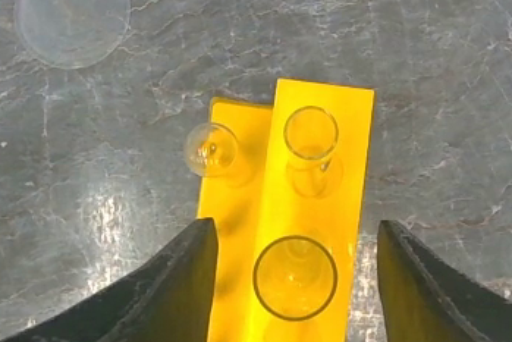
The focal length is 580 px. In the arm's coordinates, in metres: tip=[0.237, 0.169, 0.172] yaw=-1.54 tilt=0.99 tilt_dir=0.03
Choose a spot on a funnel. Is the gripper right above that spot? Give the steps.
Funnel: at (74, 2)
Spot straight below the gripper: (298, 230)
Gap right in the image ~ -0.124 m
Gap up in the image ~ 0.125 m
Image right, in the arm's axes = (cos(yaw), sin(yaw)) = (cos(-1.54), sin(-1.54)) = (0.031, -1.000)
Image up, in the arm's axes = (-sin(yaw), cos(yaw)) = (1.000, 0.031)
Move = gap right * image right + gap up * image up = -0.124 * (0.031, -1.000) + 0.125 * (1.000, 0.031) = (0.121, 0.128) m
Goal = tip + move = (0.237, 0.169) + (0.121, 0.128) = (0.358, 0.297) m
Distance to move = sqrt(0.121**2 + 0.128**2) = 0.176 m
Lined up (within 0.02 m)? 0.176 >= 0.02, so no
